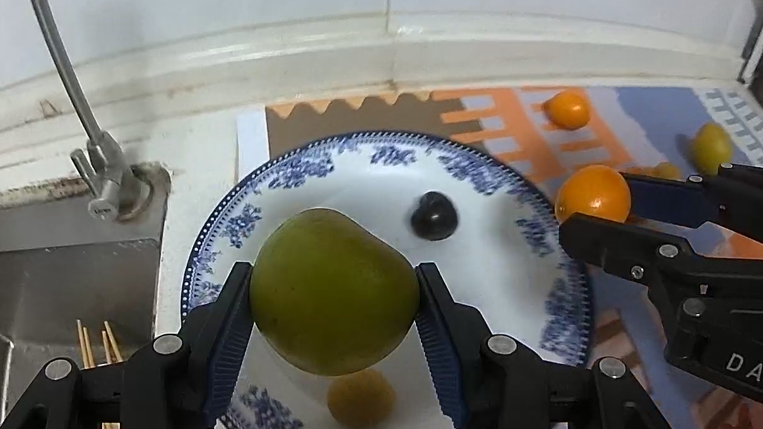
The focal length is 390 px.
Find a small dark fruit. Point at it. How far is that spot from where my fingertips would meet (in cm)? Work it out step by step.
Where the fingertips would meet: pixel (332, 273), depth ≈ 13.1 cm
Small dark fruit: pixel (434, 217), depth ≈ 20.0 cm
Forward = object depth - fingertip depth = 20.0 - 13.1 = 6.9 cm
Right of the fingertips ≈ 5.4 cm
Down from the fingertips ≈ -1.1 cm
Total distance = √(forward² + right² + down²) = √(6.9² + 5.4² + (-1.1)²) = 8.8 cm
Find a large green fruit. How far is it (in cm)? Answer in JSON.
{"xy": [332, 294], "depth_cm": 9.5}
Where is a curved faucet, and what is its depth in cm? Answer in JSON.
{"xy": [118, 192], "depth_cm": 22.4}
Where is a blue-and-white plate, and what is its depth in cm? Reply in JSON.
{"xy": [504, 263], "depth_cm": 19.6}
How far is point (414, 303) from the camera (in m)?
0.105
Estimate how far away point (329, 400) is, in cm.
13.9
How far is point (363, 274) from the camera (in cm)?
9.8
